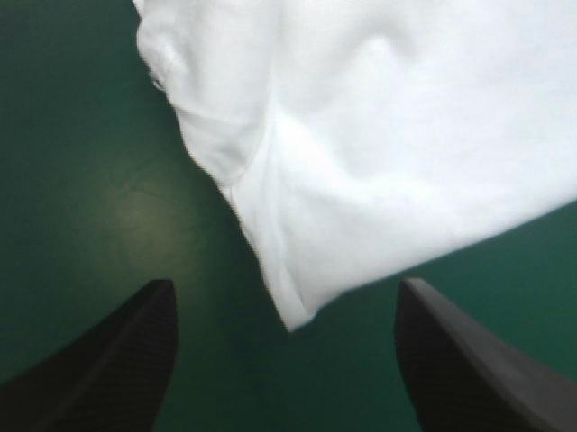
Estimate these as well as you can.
### Tell me if point (x=403, y=275) is beyond 130 mm from the camera. Answer in JSON.
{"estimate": true}

### Okay, point (x=497, y=81) versus point (x=532, y=380): which one's closer to the camera? Answer in JSON.
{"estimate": "point (x=532, y=380)"}

### How far does the camera sit from point (x=146, y=240)? Answer in mm. Answer in JSON.
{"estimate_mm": 167}

